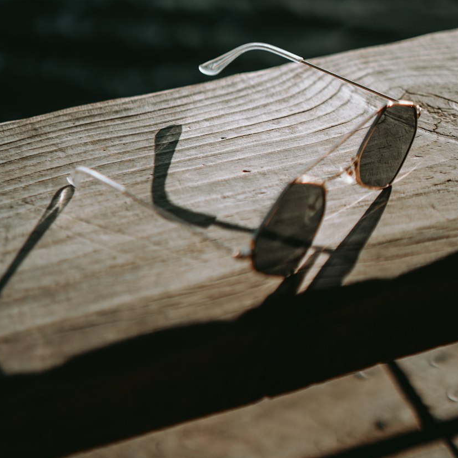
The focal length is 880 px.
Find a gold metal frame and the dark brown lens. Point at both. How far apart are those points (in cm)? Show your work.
Gold metal frame: at (327, 179), depth: about 41.4 cm
Dark brown lens: at (288, 229), depth: about 36.6 cm
Gap in the image plane: about 2.6 cm
Depth gap = 41.4 - 36.6 = 4.8 cm
Total distance = sqrt(gap in the image plane^2 + depth gap^2) = sqrt(2.6^2 + 4.8^2) = 5.5 cm
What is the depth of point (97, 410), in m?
0.320
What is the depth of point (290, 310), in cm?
34.2
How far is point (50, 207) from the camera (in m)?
0.394
